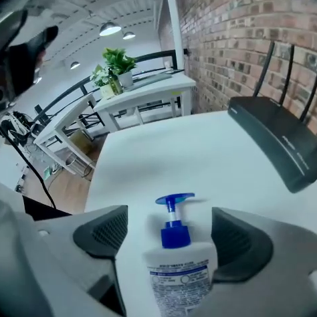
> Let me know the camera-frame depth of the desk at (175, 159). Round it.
Maybe 17 centimetres.
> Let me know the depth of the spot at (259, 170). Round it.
Maybe 12 centimetres.
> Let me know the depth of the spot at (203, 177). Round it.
Maybe 14 centimetres.
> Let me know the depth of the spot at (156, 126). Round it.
Maybe 25 centimetres.
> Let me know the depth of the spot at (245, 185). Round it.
Maybe 12 centimetres.
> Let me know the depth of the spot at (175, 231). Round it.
Maybe 9 centimetres.
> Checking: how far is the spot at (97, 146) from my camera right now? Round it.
174 centimetres, roughly.
